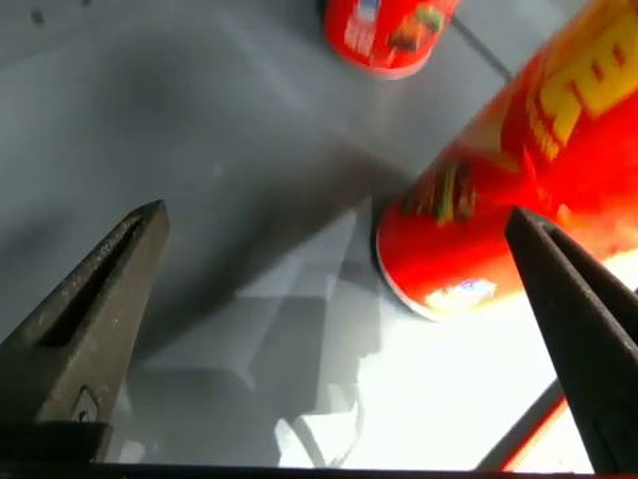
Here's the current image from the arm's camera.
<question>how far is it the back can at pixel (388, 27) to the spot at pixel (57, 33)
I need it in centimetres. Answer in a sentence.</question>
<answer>The distance separating the back can at pixel (388, 27) and the spot at pixel (57, 33) is roughly 17.0 cm.</answer>
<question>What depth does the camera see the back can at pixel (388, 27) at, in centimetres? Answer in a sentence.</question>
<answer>The range from the camera to the back can at pixel (388, 27) is 22.4 cm.</answer>
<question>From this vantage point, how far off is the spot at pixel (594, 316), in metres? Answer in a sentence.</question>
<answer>The z-distance from the camera to the spot at pixel (594, 316) is 0.088 m.</answer>
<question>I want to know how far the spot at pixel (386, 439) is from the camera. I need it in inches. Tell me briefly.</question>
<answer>The spot at pixel (386, 439) sits 7.6 in from the camera.</answer>
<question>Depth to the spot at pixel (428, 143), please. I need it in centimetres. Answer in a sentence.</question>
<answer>Relative to the camera, the spot at pixel (428, 143) sits at a depth of 24.6 cm.</answer>
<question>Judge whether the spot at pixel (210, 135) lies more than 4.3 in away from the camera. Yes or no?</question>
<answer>yes</answer>
